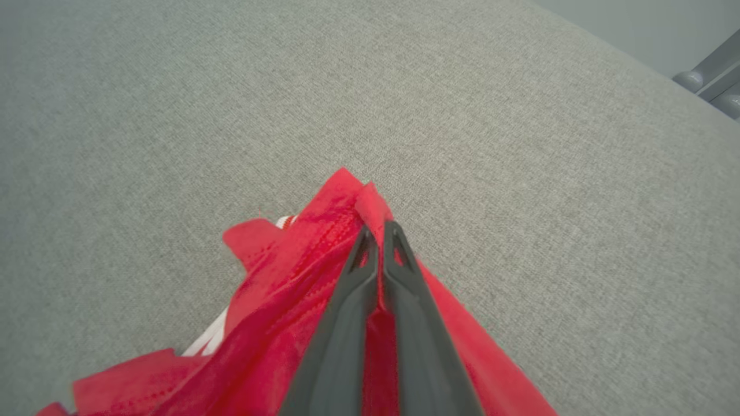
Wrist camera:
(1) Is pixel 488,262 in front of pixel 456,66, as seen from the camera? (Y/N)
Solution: Y
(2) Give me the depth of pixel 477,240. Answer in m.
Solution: 0.143 metres
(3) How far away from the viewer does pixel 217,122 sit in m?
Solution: 0.172 metres
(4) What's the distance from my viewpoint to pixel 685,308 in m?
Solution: 0.131 metres
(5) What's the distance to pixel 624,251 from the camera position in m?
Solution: 0.142 metres
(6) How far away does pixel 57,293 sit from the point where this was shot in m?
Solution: 0.143 metres
